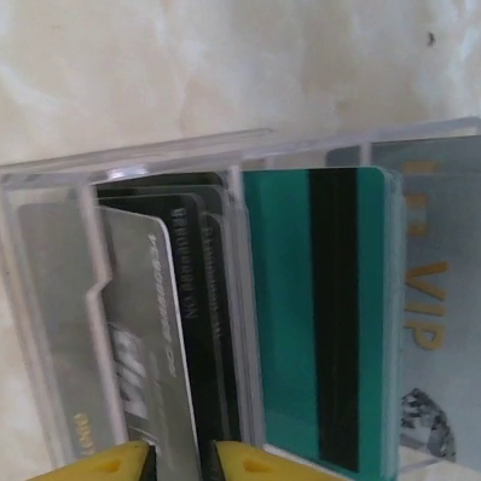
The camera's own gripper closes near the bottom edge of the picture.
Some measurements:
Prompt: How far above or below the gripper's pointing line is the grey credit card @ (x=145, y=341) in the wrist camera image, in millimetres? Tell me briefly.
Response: A correction of 16 millimeters up.

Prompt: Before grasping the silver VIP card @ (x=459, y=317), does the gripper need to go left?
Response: No.

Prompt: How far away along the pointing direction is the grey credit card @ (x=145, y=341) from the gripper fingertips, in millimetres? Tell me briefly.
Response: 20 millimeters forward.

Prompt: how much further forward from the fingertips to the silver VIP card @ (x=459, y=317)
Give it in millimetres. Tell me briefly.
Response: About 42 millimeters along the axis.

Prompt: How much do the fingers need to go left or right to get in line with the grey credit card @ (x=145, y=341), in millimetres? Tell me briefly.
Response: 8 millimeters left.

